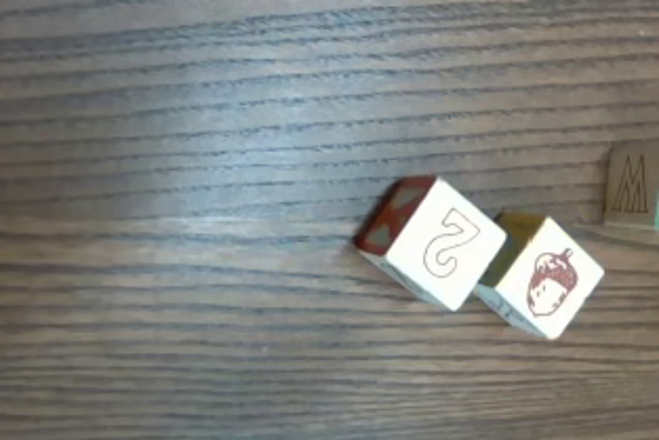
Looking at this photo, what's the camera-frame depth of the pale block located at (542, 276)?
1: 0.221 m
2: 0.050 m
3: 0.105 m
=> 1
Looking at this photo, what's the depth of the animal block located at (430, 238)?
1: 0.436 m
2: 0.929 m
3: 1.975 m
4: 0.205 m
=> 4
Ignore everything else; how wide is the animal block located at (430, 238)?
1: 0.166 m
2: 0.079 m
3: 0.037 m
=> 3
